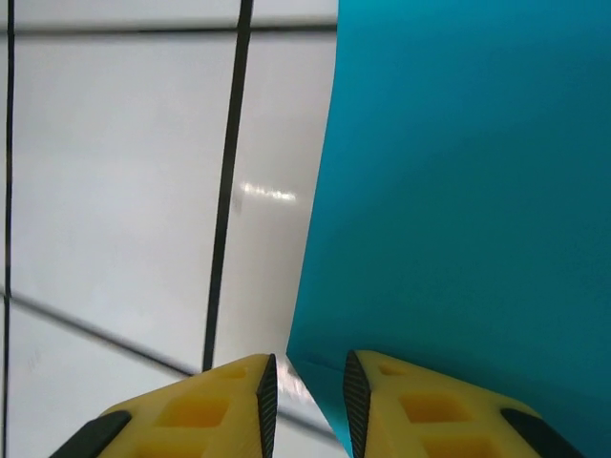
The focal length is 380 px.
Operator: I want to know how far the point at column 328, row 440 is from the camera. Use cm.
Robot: I'd say 9.9 centimetres.
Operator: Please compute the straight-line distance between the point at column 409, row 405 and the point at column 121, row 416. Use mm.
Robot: It comes to 51 millimetres.
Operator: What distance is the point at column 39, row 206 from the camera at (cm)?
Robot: 13.8 centimetres, roughly.
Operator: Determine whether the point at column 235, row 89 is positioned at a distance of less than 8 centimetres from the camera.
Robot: no
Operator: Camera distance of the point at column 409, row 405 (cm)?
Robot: It's roughly 6.9 centimetres from the lens.
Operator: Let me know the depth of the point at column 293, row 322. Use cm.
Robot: 9.9 centimetres from the camera.
